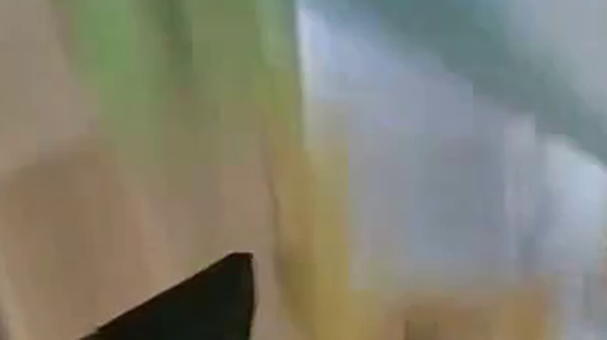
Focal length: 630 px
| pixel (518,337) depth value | 15 centimetres |
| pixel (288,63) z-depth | 17 centimetres |
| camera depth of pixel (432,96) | 16 centimetres |
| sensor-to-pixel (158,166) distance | 18 centimetres |
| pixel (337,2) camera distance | 16 centimetres |
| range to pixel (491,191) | 15 centimetres |
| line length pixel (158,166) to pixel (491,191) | 9 centimetres |
